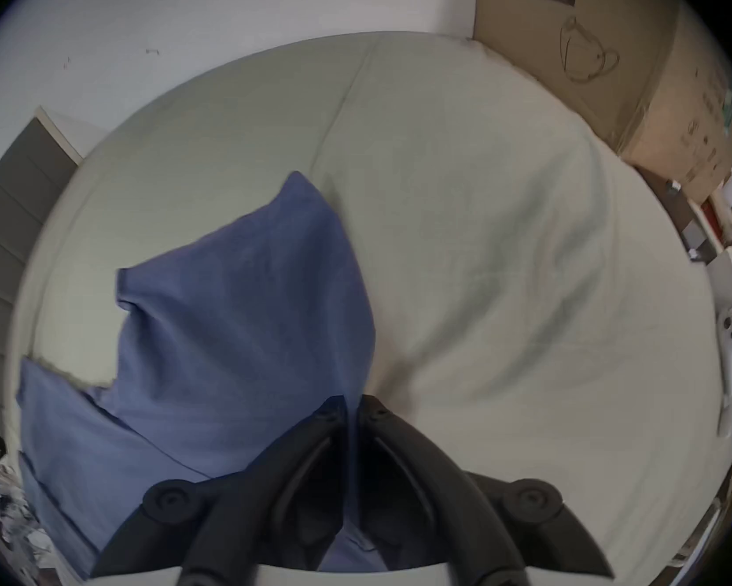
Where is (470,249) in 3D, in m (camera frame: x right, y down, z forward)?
(0.061, -0.025, 0.137)

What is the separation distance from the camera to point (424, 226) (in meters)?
0.144

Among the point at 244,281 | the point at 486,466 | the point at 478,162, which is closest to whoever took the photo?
the point at 486,466

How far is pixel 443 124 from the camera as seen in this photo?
19.0 centimetres

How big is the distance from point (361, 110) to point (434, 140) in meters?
0.084

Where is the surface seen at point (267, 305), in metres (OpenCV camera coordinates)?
(-0.054, 0.007, 0.131)

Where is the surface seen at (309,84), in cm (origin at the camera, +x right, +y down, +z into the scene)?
(-6.8, -27.2, 24.7)

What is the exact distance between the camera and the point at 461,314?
12.3 cm

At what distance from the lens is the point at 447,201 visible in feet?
0.498

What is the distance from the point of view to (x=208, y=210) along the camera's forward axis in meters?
0.166

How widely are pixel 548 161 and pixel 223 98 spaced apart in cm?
44.5

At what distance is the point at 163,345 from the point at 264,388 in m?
0.083

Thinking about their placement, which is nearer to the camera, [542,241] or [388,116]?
[542,241]

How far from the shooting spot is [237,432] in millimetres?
112

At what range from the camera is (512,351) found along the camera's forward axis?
11.4 cm

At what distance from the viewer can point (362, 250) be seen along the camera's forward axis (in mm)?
140

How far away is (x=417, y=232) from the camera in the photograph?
143mm

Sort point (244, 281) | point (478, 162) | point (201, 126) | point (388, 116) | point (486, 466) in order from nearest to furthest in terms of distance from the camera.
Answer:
1. point (486, 466)
2. point (244, 281)
3. point (478, 162)
4. point (388, 116)
5. point (201, 126)

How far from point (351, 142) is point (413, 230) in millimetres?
103

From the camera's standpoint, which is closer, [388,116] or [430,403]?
[430,403]

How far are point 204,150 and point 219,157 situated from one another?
4.1cm

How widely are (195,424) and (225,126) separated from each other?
30.8 cm
